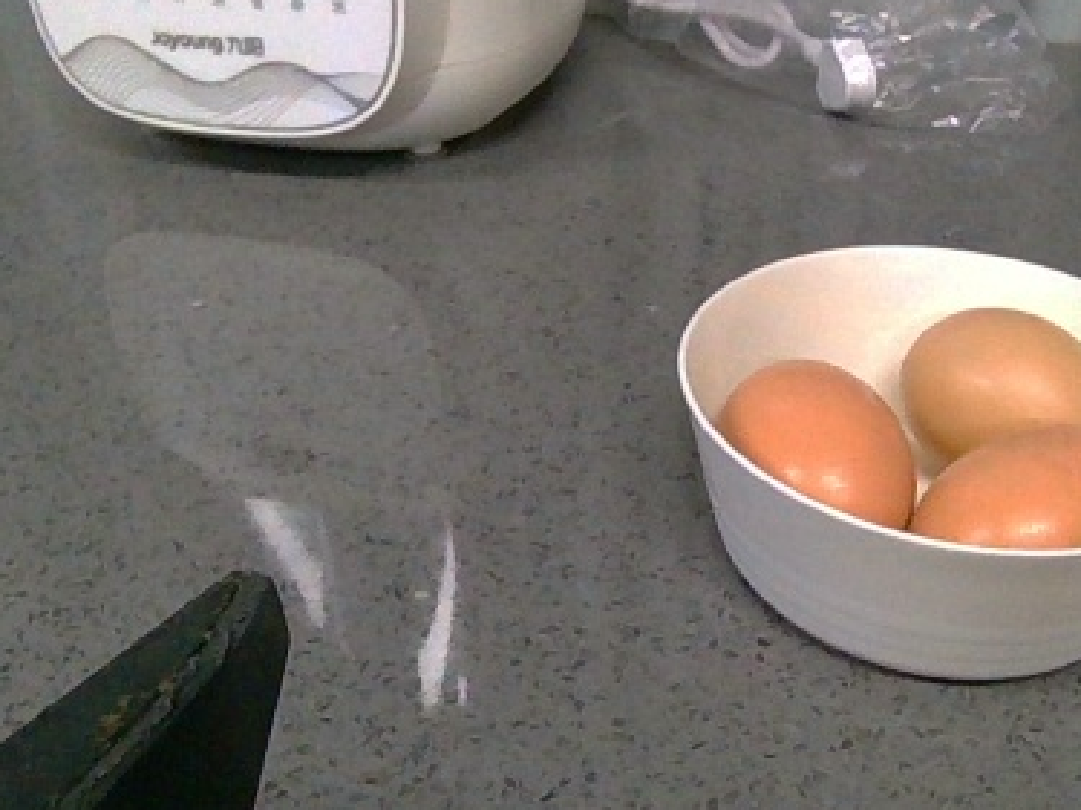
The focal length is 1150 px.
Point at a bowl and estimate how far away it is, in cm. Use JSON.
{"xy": [912, 603], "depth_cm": 20.8}
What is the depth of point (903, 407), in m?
0.287
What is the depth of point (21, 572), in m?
0.253
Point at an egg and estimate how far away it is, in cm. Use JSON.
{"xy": [802, 422], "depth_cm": 23.6}
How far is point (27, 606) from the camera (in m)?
0.243
